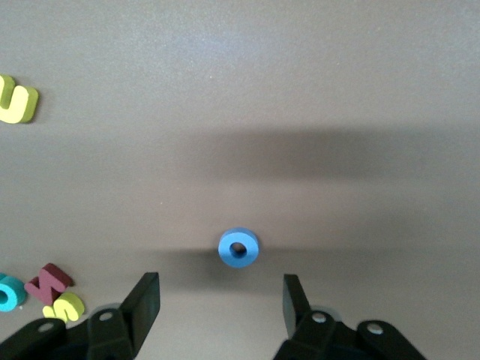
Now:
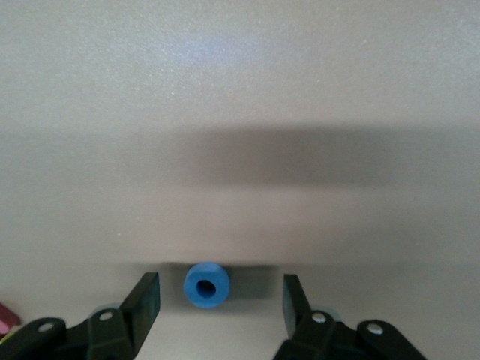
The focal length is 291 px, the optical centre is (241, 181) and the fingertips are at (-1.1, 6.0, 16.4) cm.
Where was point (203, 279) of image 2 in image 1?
[236, 241]
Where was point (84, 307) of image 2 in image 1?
[125, 283]
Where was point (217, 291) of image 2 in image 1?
[248, 253]
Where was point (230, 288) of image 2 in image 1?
[258, 251]
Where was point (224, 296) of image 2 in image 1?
[252, 260]
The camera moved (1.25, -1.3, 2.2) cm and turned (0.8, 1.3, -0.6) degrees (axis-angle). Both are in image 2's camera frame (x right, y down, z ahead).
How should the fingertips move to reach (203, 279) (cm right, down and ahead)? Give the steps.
In image 1: (236, 241)
Lens distortion: small
With the camera's turn undone = (236, 241) rotated by (-0.8, -1.3, 0.6) degrees = (229, 245)
Shift in y = 245 - 279 = -34 px
Pixels from centre = 245 - 181 = 64 px
Depth = (focal length × move down - pixels from centre × move ahead) / shift = (291 × (-1.3) - 64 × 2.2) / (-34) = (-378.3 - 140.8) / (-34) = -519.1 / (-34) = 15.3 cm
Right of the camera = (x - centre x) × depth / focal length = (203 - 241) × 15.3 / 291 = -2.0 cm
Down from the camera = (y - centre y) × depth / focal length = (279 - 181) × 15.3 / 291 = 5.2 cm
From the fingertips = (right, down, depth) - fingertips = (-2.0, 5.2, 15.3) - (-1.1, 6.0, 16.4) = (-0.9, -0.8, -1.1) cm
Between the fingers? yes
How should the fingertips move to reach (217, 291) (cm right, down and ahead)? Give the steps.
In image 1: (248, 253)
Lens distortion: small
With the camera's turn undone = (248, 253) rotated by (-0.8, -1.3, 0.6) degrees = (241, 257)
Shift in y = 257 - 291 = -34 px
Pixels from centre = 257 - 181 = 76 px
Depth = (focal length × move down - pixels from centre × move ahead) / shift = (291 × (-1.3) - 76 × 2.2) / (-34) = (-378.3 - 167.2) / (-34) = -545.5 / (-34) = 16.0 cm
Right of the camera = (x - centre x) × depth / focal length = (217 - 241) × 16.0 / 291 = -1.3 cm
Down from the camera = (y - centre y) × depth / focal length = (291 - 181) × 16.0 / 291 = 6.0 cm
From the fingertips = (right, down, depth) - fingertips = (-1.3, 6.0, 16.0) - (-1.1, 6.0, 16.4) = (-0.2, 0.0, -0.4) cm
Between the fingers? yes
